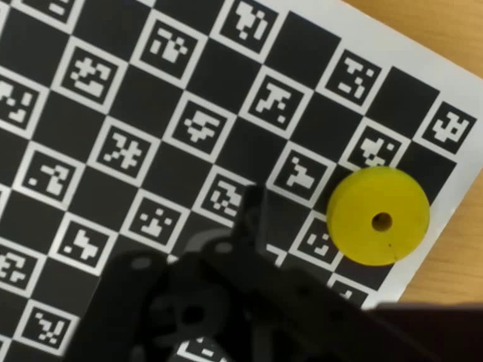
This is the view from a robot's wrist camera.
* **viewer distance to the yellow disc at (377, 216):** 17.4cm
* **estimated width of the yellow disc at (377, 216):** 3.7cm
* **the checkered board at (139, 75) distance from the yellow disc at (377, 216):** 9.9cm
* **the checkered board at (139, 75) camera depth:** 15.7cm
